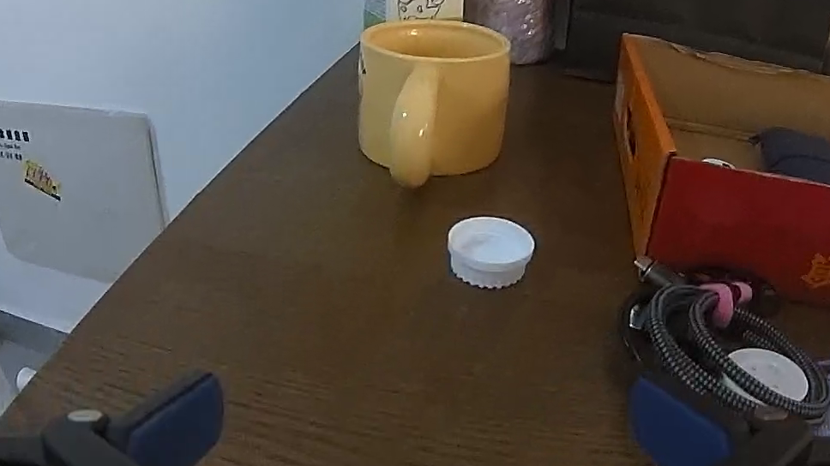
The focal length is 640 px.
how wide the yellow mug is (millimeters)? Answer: around 91 mm
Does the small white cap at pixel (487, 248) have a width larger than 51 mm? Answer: no
